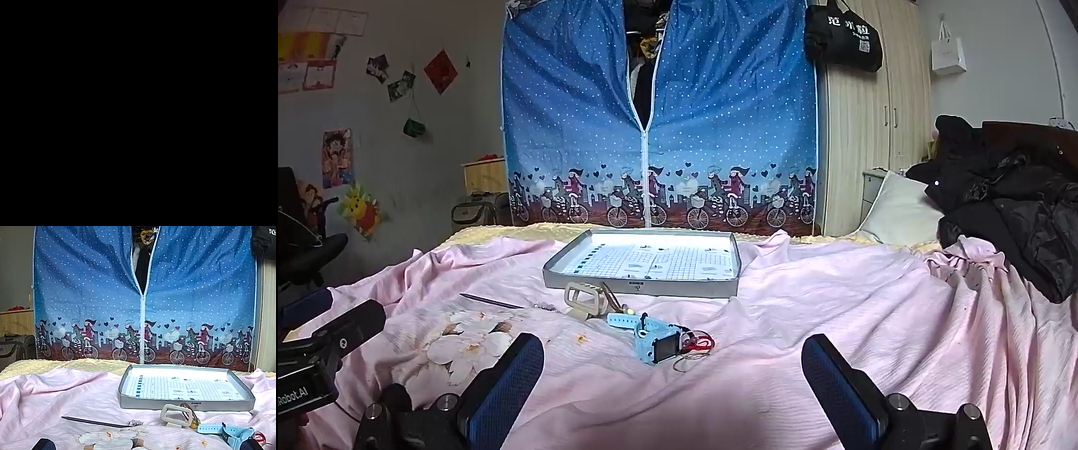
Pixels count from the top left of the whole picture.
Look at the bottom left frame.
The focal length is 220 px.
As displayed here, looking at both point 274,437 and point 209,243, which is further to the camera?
point 209,243

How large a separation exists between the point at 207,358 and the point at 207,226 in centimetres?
88.9

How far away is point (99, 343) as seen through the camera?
54.20 inches

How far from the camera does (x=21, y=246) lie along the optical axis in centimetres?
233.6

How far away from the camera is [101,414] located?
429 millimetres

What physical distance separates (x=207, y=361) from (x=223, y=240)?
0.828 meters

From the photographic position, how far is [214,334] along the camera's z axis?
131.9cm

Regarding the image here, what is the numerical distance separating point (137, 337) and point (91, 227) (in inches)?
31.81

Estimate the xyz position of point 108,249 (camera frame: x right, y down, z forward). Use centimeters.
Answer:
(-18.6, -57.2, 129.3)

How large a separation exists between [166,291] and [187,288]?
0.426 feet

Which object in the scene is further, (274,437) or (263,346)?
(263,346)

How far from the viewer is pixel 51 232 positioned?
1321 mm

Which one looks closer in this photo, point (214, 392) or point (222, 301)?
point (214, 392)

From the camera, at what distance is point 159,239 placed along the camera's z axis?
1.275 meters

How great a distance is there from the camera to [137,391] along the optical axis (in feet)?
1.903

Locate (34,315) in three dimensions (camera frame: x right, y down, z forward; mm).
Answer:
(-725, -186, 1401)

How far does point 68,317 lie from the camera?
1371 millimetres
